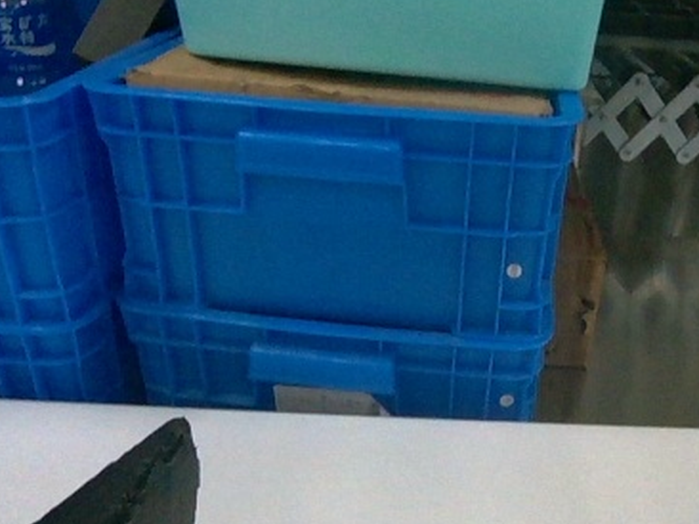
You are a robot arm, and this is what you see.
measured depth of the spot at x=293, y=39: 547 mm
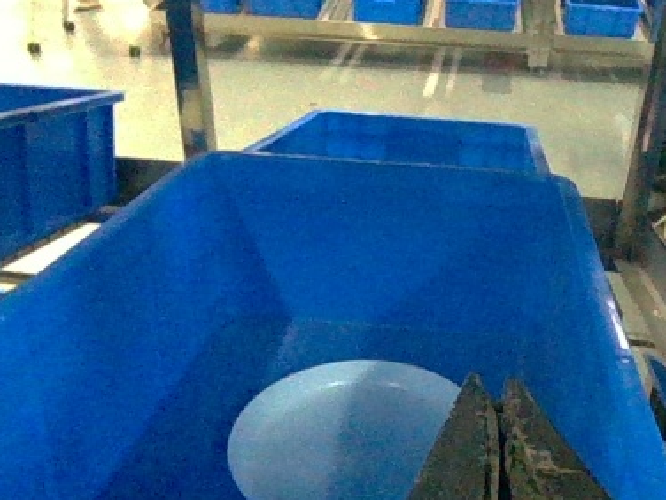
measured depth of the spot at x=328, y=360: 644 mm
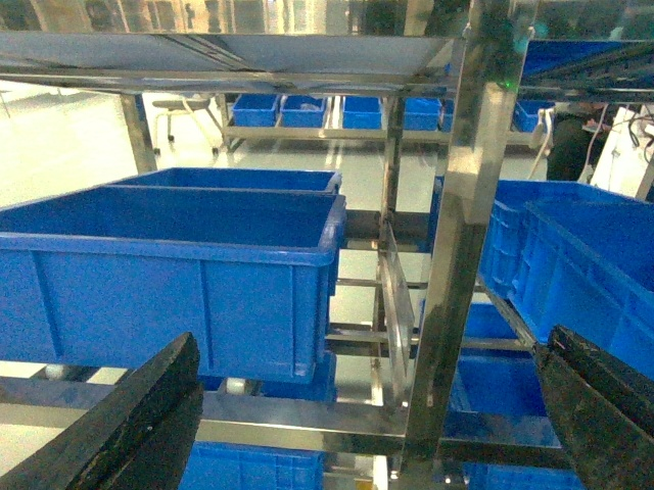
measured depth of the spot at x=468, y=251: 317 mm
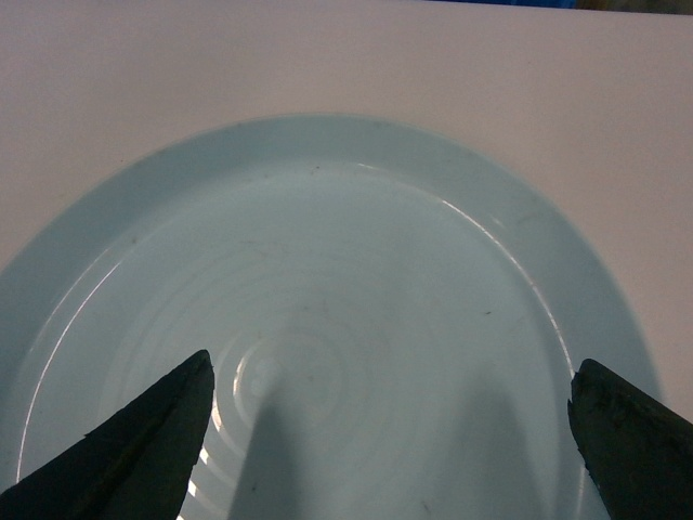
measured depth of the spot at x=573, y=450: 112 mm
